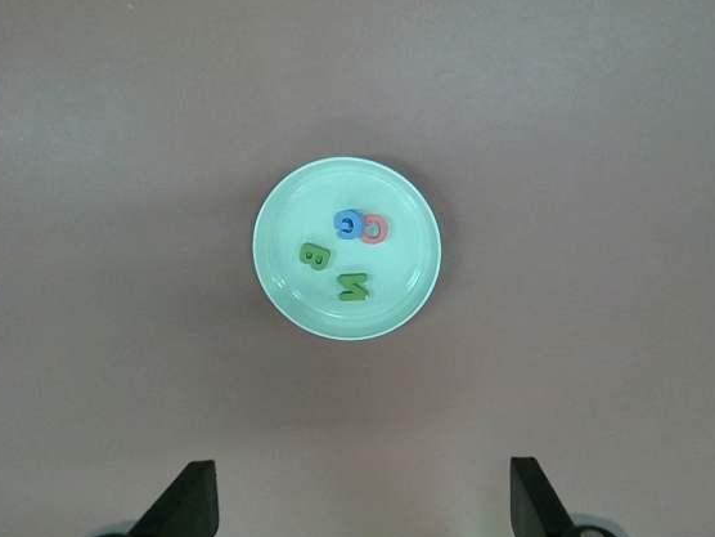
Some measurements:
the green plate located at x=346, y=236 sideways distance from gripper ... Left by 39 mm
forward reach from the jaw tips to the green plate located at x=346, y=236 ... 379 mm
Fingers up or down in cam image for the green plate located at x=346, y=236 ... Up
